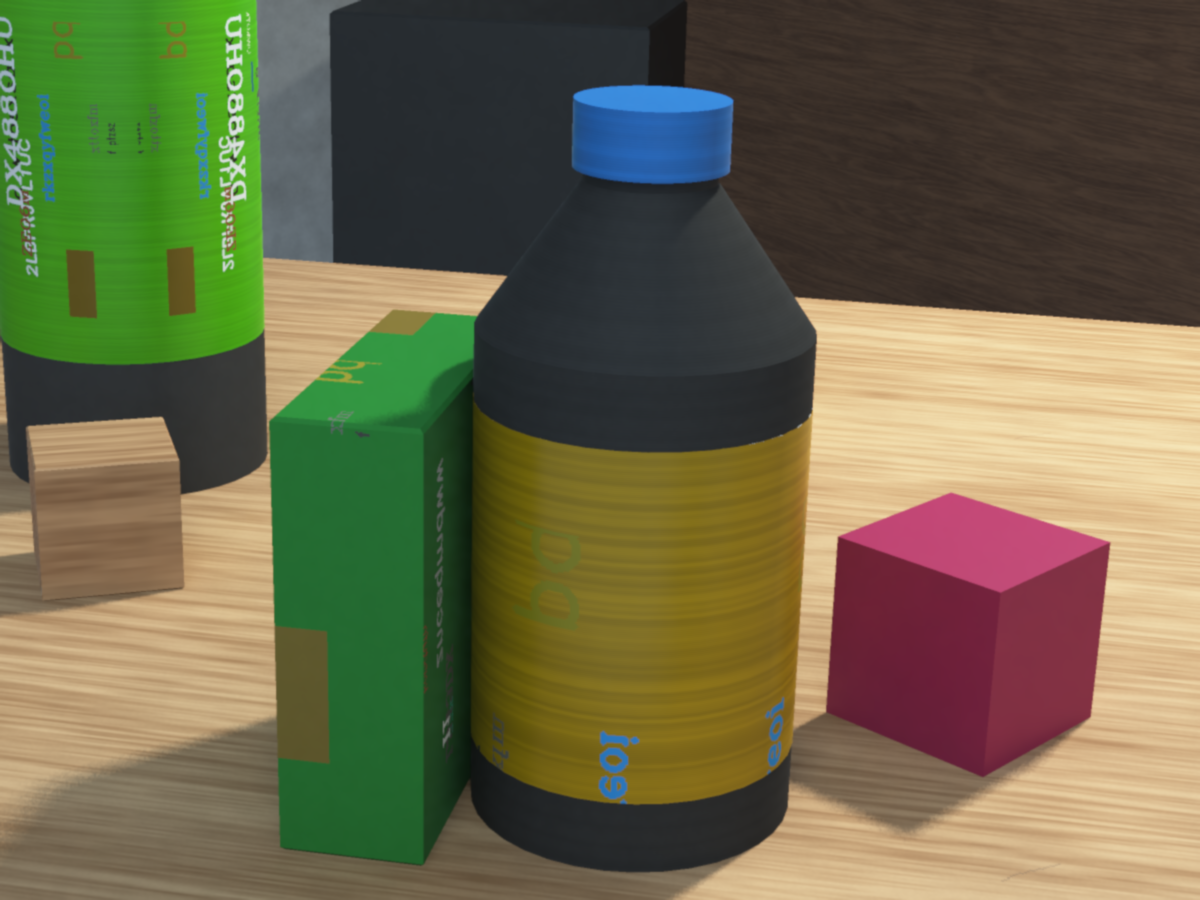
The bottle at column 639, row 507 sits 38.3 cm from the camera.
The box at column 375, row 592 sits 39.1 cm from the camera.
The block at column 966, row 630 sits 44.4 cm from the camera.
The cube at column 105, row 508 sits 52.3 cm from the camera.
